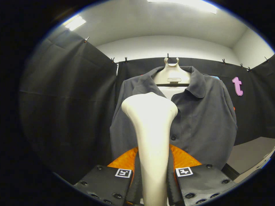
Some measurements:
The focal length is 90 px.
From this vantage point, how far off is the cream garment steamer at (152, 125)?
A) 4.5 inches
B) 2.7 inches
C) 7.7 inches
A)

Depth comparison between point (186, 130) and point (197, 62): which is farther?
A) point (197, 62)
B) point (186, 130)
A)

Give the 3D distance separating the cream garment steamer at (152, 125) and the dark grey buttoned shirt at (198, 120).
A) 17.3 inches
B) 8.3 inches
B)

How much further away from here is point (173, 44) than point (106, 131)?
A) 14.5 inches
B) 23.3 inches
B)

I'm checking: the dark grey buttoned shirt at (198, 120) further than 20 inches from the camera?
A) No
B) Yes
A)

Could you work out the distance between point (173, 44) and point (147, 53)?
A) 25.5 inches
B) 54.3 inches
A)

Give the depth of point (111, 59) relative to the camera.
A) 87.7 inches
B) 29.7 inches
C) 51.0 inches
C)

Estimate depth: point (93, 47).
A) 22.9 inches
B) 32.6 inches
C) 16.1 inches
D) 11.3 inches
B)

